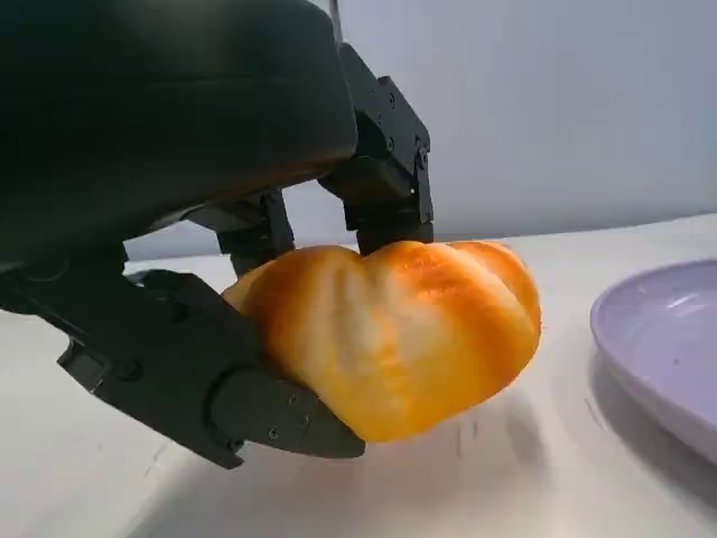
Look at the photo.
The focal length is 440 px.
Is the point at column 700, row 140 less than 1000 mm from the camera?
Yes
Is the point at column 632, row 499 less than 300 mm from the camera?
Yes
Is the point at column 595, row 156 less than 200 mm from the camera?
No
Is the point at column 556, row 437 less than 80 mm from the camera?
No
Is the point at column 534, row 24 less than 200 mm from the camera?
No
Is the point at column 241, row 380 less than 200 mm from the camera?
Yes
